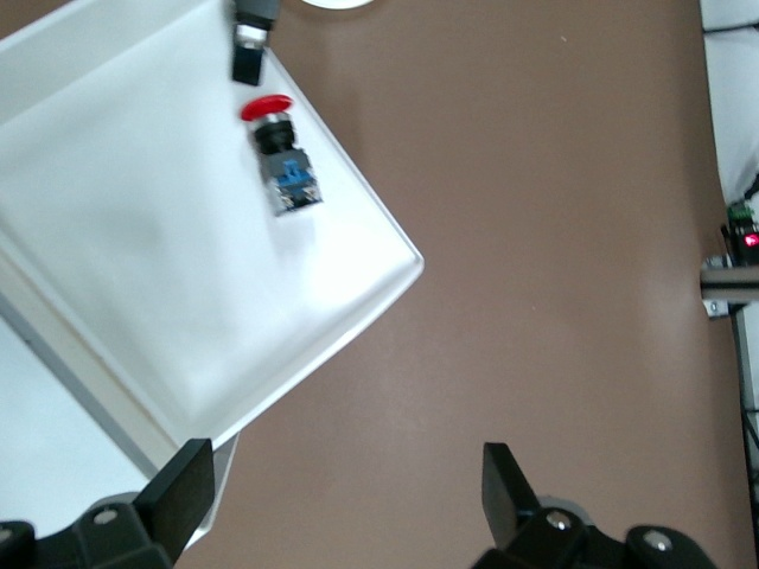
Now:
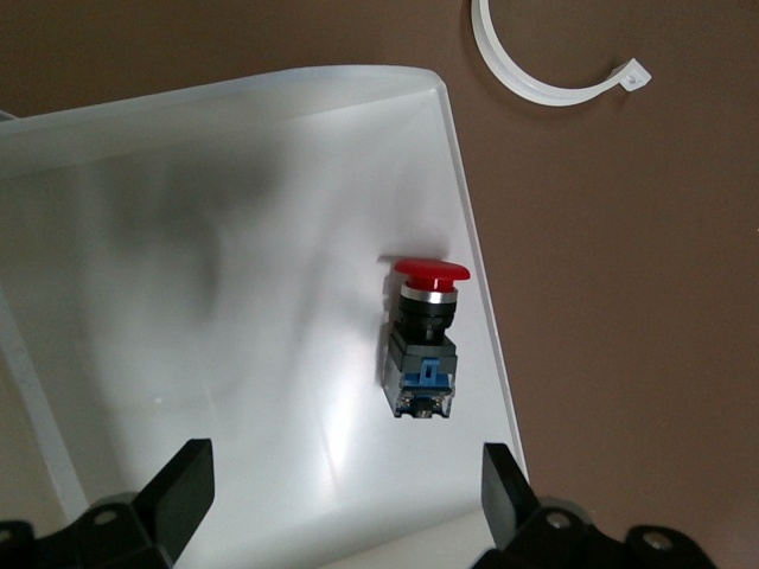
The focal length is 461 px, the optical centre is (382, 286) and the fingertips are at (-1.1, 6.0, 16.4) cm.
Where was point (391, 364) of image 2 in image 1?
[267, 178]
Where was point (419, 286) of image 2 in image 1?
[259, 116]
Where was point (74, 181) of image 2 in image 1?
out of view
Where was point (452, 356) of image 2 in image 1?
[302, 154]
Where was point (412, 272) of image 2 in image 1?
[251, 111]
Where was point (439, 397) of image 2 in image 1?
[309, 188]
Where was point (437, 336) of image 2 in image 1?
[287, 146]
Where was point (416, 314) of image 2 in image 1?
[265, 135]
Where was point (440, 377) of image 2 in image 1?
[302, 172]
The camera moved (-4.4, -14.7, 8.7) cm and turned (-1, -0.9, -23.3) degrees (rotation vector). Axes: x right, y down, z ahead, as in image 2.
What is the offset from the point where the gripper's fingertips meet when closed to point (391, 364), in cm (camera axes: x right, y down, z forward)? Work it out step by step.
Match in image 1: (267, 178)
Lens distortion: small
Corrected for the turn = (267, 178) rotated by (1, 0.9, 23.3) degrees = (328, 135)
Disparity in y = 135 - 364 = -229 px
Pixels from centre = 135 - 286 = -151 px
Depth = (focal length * move down - pixels from centre * move ahead) / disparity = (461 * (-14.7) - (-151) * 8.7) / (-229) = (-6776.7 - (-1313.7)) / (-229) = -5463 / (-229) = 23.9 cm
Right of the camera = (x - centre x) * depth / focal length = (391 - 382) * 23.9 / 461 = 0.5 cm
Down from the camera = (y - centre y) * depth / focal length = (364 - 286) * 23.9 / 461 = 4.0 cm
From the fingertips = (right, down, depth) - fingertips = (0.5, 4.0, 23.9) - (-1.1, 6.0, 16.4) = (1.6, -2.0, 7.5) cm
Between the fingers? no
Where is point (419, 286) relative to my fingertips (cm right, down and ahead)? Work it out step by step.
Match in image 1: (259, 116)
Lens distortion: small
Corrected for the turn = (259, 116) rotated by (1, 0.9, 23.3) degrees = (345, 74)
Disparity in y = 74 - 286 = -212 px
Pixels from centre = 74 - 286 = -212 px
Depth = (focal length * move down - pixels from centre * move ahead) / disparity = (461 * (-14.7) - (-212) * 8.7) / (-212) = (-6776.7 - (-1844.4)) / (-212) = -4932.3 / (-212) = 23.3 cm
Right of the camera = (x - centre x) * depth / focal length = (419 - 382) * 23.3 / 461 = 1.9 cm
Down from the camera = (y - centre y) * depth / focal length = (286 - 286) * 23.3 / 461 = 0.0 cm
From the fingertips = (right, down, depth) - fingertips = (1.9, 0.0, 23.3) - (-1.1, 6.0, 16.4) = (3.0, -6.0, 6.9) cm
Between the fingers? no
